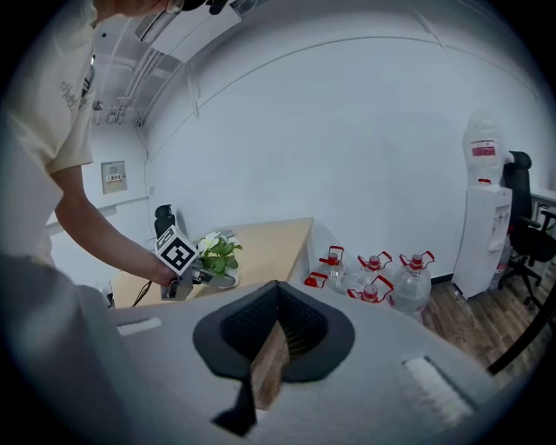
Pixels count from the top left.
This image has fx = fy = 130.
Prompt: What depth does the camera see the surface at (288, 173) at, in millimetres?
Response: Roughly 907 millimetres from the viewpoint.

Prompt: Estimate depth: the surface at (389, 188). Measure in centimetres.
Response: That's 68.6 centimetres.

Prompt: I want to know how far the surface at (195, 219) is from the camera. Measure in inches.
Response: Somewhere near 57.6 inches.

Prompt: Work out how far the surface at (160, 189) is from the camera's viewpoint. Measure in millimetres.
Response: It's roughly 1691 millimetres from the lens.

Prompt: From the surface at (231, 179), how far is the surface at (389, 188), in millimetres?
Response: Close to 1210 millimetres.

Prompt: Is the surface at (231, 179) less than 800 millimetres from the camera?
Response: no

